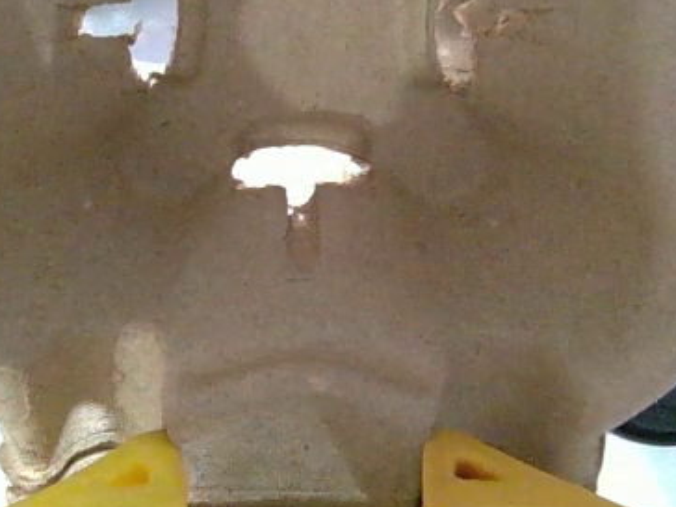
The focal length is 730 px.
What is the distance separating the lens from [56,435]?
9.4cm

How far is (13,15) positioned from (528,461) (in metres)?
0.085

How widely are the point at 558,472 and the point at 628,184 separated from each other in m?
0.038

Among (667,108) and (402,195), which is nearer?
(667,108)

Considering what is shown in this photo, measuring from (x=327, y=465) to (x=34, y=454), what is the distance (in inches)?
1.50

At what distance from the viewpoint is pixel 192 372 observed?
0.295 ft

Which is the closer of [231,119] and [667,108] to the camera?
[667,108]

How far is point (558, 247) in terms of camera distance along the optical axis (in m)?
0.098

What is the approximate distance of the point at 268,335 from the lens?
9.1 centimetres

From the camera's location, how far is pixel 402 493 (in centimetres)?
9.2

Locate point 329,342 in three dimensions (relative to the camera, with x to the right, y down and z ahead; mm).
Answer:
(-1, 11, 90)

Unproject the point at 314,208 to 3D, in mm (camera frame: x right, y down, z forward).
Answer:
(-4, -7, 108)

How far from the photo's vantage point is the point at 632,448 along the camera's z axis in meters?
0.427

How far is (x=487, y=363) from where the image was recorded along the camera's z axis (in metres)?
0.095

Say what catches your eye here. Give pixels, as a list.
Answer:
- carrier [301,38]

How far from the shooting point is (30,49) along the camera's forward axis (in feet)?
0.283

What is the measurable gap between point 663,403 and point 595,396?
0.293 m
